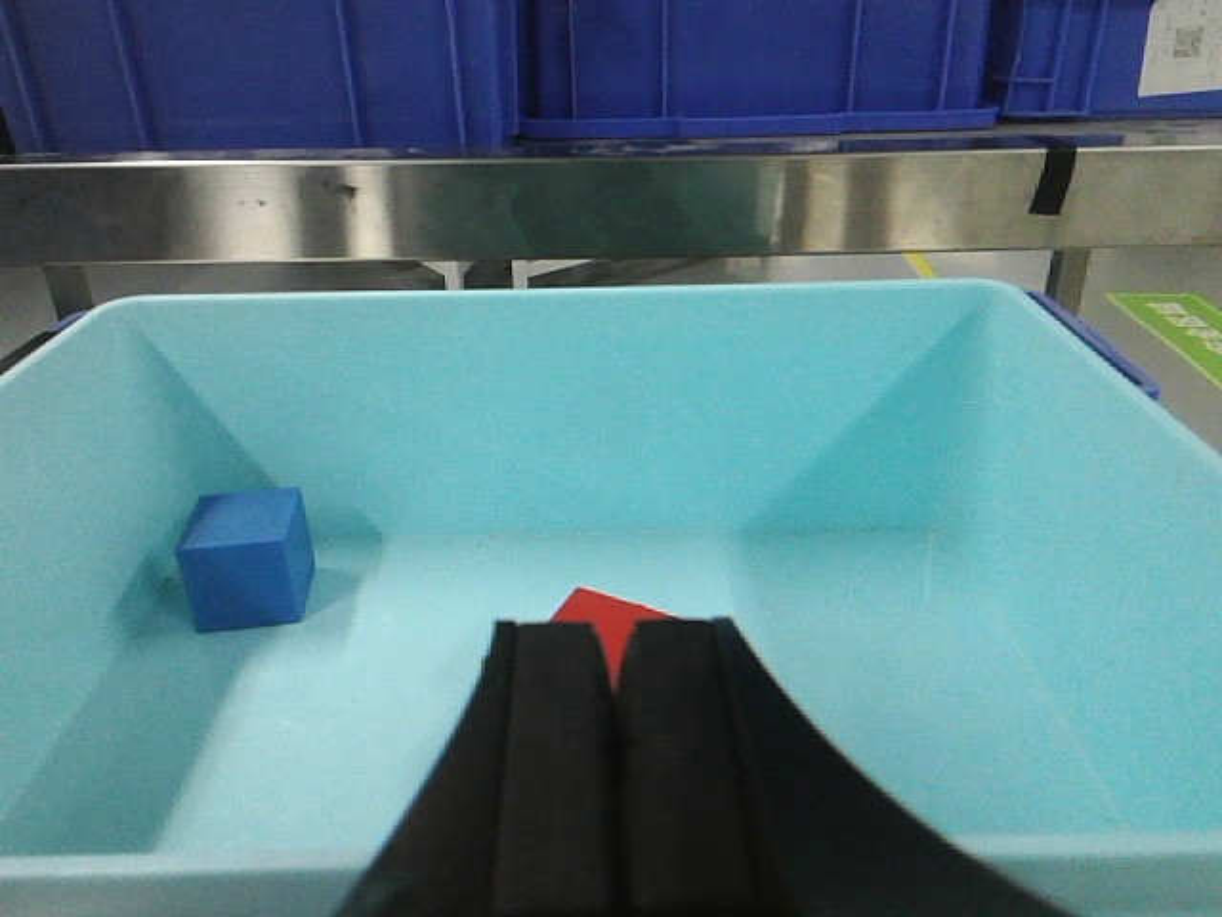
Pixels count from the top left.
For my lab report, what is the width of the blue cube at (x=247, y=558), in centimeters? 4.5 centimeters
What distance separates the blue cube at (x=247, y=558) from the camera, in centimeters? 30.7 centimeters
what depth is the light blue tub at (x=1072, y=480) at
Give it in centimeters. 27.5 centimeters
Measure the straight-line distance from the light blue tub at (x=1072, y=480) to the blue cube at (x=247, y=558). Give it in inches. 10.0 inches
